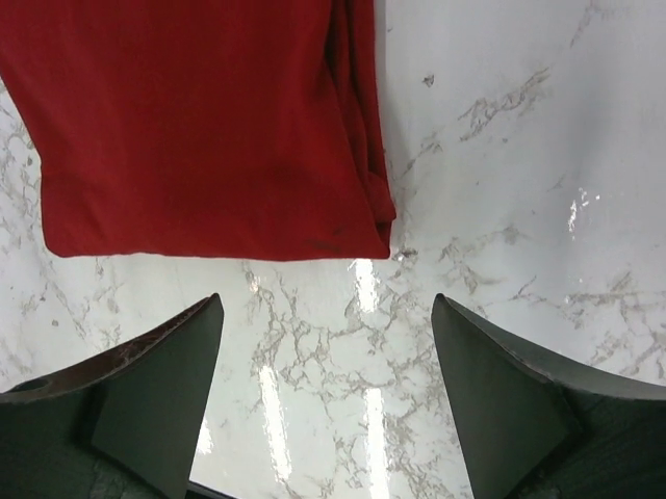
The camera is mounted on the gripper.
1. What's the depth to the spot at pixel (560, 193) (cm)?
16.8 cm
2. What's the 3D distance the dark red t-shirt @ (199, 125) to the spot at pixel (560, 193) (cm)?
16.3 cm
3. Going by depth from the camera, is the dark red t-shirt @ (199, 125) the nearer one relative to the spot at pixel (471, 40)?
nope
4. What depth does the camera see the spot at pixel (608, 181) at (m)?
0.160 m
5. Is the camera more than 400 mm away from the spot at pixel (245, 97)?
nope
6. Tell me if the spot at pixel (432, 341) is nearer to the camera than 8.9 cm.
nope
